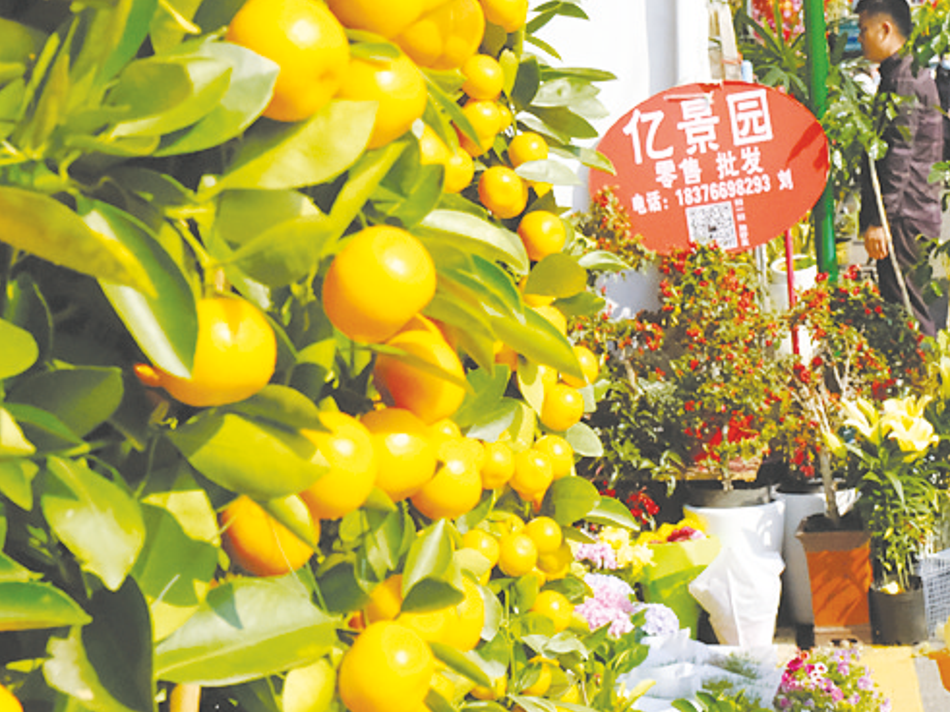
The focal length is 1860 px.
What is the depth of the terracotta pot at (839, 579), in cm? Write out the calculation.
Edge pixels: (812, 529), (823, 642)
Physical size ≈ 34.3 cm
Apparent size = √((823 - 812)² + (642 - 529)²) = 114 px
Depth = focal length · physical size / apparent size = 1860 · 34.3 / 114 = 559.6 cm
